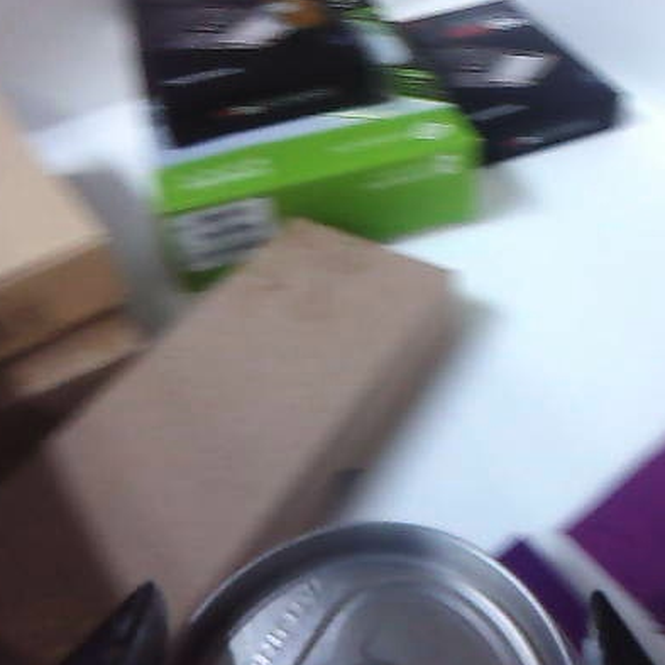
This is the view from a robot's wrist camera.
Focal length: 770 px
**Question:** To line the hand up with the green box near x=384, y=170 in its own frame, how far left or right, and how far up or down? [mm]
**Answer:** 22 millimeters to the left; 43 millimeters down

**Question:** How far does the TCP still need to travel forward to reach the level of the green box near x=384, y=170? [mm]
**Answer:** roughly 249 millimeters

